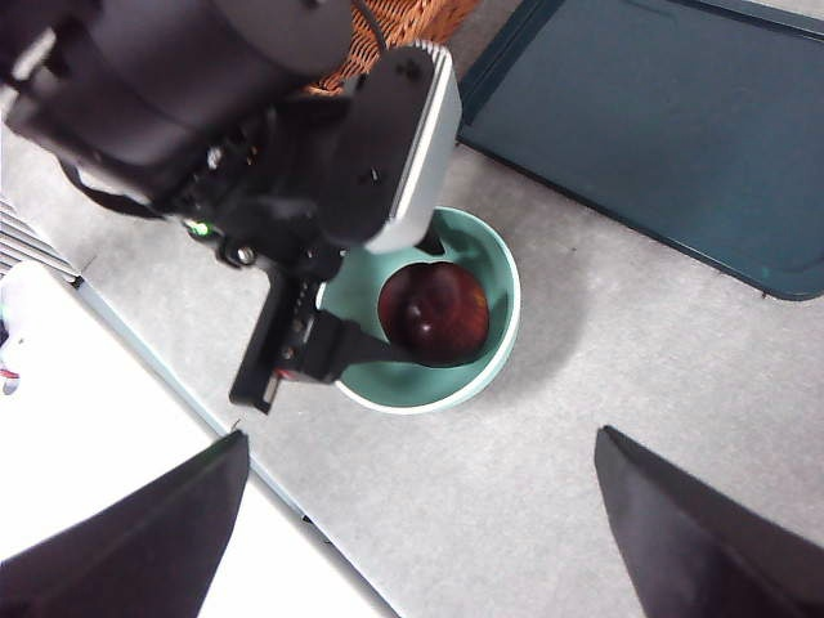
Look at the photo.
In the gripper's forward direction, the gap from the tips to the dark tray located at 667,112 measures 27.5 cm.
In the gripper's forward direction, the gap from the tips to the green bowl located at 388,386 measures 18.5 cm.
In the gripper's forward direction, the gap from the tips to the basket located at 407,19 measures 31.6 cm.
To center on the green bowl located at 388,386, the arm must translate left.
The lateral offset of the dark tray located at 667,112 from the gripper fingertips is 15.1 cm right.
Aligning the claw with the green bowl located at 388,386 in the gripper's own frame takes 2.0 cm left and 8.8 cm down.
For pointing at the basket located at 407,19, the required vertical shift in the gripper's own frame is up.
